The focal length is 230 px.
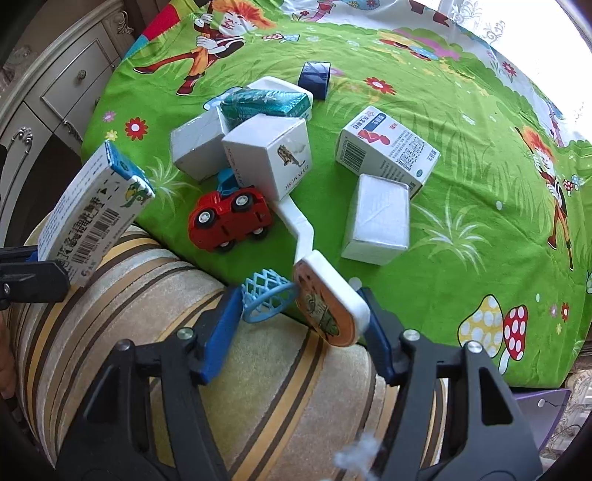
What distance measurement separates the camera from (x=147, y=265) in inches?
5.11

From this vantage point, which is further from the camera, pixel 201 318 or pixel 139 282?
pixel 139 282

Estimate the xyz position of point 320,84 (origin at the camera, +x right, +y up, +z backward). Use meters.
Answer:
(0.020, 0.139, -0.187)

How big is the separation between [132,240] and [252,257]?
101 mm

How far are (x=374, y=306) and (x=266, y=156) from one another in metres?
0.093

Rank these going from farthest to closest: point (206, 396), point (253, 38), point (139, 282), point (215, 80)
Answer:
point (253, 38) > point (215, 80) > point (139, 282) > point (206, 396)

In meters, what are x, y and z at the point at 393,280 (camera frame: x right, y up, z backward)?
(0.067, -0.036, -0.151)

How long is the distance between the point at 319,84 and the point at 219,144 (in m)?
0.117

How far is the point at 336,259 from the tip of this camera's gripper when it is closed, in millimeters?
40

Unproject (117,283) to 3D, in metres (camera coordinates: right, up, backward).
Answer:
(-0.117, -0.034, -0.108)

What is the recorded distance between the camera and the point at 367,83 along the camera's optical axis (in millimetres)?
220

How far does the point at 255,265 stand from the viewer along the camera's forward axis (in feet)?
0.512

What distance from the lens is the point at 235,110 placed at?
0.161 meters

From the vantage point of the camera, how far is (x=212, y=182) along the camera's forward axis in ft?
0.578

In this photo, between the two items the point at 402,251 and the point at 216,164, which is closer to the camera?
the point at 402,251

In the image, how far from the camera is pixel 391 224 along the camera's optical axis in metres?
0.122

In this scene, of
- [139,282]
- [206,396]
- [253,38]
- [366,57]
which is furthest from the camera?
[253,38]

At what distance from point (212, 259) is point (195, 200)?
52mm

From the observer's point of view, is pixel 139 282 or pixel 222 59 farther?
pixel 222 59

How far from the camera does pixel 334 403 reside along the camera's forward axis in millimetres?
89

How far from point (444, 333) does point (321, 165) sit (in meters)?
0.168

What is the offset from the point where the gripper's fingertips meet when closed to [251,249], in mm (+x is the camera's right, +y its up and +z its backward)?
(-36, 23, -30)

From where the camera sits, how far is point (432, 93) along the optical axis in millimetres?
222

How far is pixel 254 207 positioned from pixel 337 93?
0.549 feet

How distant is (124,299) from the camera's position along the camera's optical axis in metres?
0.103

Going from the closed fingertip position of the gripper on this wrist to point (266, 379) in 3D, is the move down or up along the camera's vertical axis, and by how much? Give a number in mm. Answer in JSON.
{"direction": "down", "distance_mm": 37}

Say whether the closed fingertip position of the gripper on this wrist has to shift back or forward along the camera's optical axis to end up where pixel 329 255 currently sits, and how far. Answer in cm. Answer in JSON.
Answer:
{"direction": "forward", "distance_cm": 2.8}
